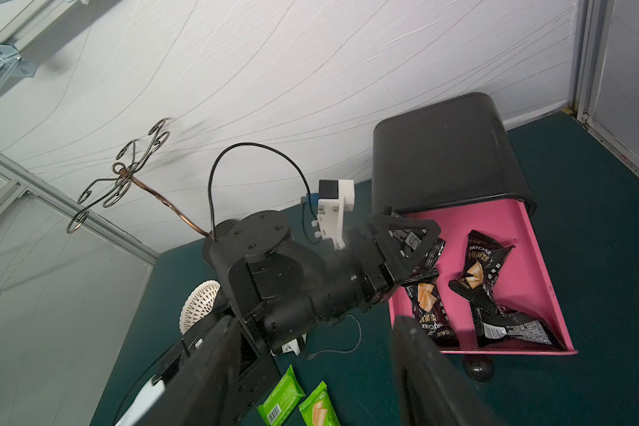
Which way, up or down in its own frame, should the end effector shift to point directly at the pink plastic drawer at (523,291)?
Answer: Down
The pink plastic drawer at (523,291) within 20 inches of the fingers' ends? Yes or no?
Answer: Yes
